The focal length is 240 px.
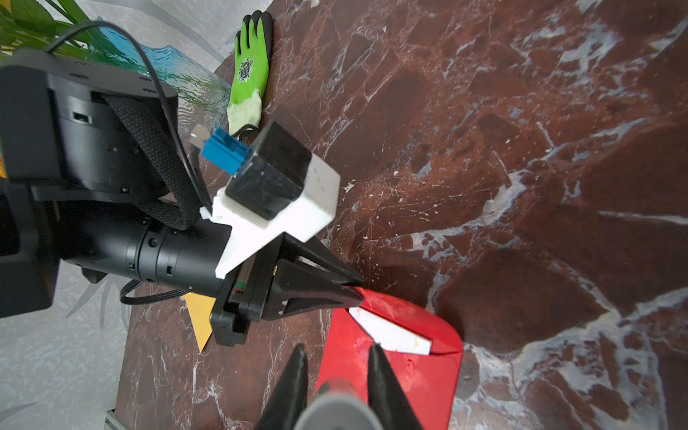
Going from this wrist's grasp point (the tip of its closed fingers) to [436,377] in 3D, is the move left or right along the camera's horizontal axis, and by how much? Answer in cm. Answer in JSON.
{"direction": "right", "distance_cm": 6.7}

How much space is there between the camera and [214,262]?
6.48 inches

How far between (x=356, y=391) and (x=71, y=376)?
845 millimetres

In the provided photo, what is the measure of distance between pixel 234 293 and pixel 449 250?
6.02 inches

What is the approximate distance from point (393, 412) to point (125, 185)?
169 mm

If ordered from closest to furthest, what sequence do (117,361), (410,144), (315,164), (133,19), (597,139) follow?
(315,164), (597,139), (410,144), (133,19), (117,361)

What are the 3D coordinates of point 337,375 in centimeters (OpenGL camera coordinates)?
(0.1, -11.7, -19.2)

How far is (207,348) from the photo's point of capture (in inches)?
14.36

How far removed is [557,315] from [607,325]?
2.0 cm

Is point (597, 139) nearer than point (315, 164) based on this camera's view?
No

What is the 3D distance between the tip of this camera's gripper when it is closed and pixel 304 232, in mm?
52

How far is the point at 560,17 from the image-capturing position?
166 millimetres

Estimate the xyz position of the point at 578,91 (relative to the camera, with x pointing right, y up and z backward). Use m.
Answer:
(0.154, 0.073, -0.153)

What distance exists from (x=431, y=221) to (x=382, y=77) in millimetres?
155

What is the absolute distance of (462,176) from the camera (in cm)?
18.6

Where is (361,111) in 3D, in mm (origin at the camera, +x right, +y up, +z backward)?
(28, 106, -263)

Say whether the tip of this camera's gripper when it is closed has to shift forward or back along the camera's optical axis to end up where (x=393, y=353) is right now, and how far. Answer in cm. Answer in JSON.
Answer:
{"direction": "forward", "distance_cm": 7.3}

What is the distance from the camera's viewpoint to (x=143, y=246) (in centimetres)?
15.8

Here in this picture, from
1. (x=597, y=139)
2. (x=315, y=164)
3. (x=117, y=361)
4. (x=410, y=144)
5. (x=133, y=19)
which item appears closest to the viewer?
(x=315, y=164)

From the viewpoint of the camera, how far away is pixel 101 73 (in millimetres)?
136

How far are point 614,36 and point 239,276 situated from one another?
0.270 metres

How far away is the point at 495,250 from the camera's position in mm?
164

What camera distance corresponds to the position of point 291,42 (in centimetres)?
37.8

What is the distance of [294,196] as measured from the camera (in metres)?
0.104

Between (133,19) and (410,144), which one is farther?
(133,19)

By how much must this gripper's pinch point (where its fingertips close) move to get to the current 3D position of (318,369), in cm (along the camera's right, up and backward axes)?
(-1.7, -8.7, -13.8)

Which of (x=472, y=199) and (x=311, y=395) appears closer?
(x=472, y=199)
